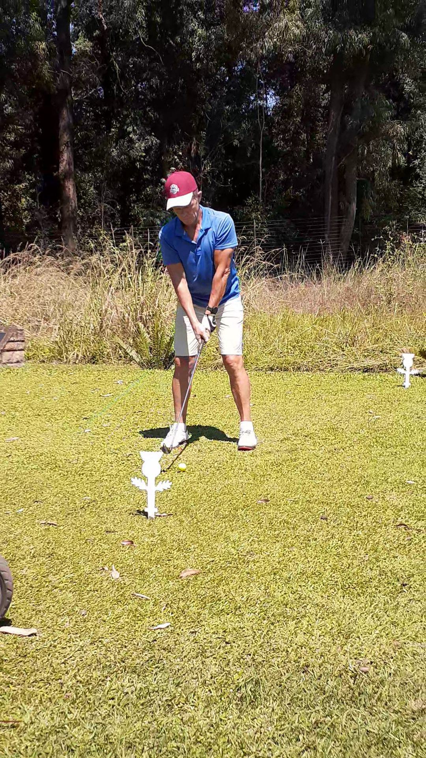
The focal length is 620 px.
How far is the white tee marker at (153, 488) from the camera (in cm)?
307.8
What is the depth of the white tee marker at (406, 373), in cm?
588.7
